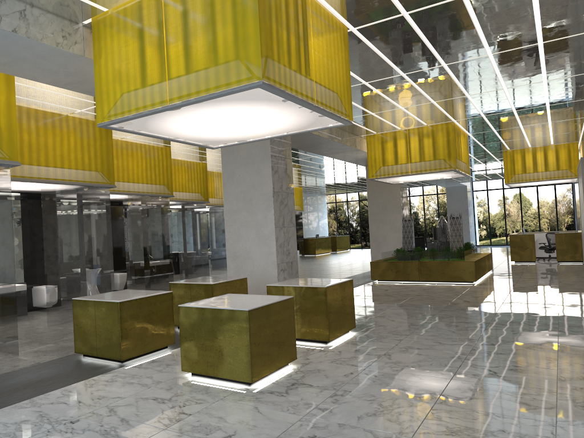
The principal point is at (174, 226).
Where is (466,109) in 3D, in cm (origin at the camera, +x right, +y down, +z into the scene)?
(952, -378, 1579)

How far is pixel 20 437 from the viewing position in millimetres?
5673

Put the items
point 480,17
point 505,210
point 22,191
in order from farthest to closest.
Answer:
1. point 505,210
2. point 22,191
3. point 480,17

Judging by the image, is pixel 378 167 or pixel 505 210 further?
pixel 505 210

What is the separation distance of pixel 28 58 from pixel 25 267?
30.2ft

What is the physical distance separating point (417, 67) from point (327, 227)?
42.4 m

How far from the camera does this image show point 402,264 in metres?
19.0

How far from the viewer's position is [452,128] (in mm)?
17568

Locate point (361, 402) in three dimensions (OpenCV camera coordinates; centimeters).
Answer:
(242, 227, 629)

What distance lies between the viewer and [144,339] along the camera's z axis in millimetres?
9108

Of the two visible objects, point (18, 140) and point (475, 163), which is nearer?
point (18, 140)

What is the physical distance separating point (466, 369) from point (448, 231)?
16.4 meters

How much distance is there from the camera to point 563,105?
15.9 metres

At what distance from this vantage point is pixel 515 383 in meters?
6.72

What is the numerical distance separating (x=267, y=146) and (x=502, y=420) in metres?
9.15

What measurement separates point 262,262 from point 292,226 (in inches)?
60.5

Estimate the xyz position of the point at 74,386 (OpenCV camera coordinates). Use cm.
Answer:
(-156, 249, 758)

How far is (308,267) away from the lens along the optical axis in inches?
1155

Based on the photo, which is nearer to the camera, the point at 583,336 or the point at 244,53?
the point at 244,53

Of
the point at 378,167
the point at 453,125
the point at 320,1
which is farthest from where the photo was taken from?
the point at 378,167

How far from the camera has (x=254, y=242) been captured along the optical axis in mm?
13773

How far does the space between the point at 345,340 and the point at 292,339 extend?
231 centimetres

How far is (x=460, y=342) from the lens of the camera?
916cm
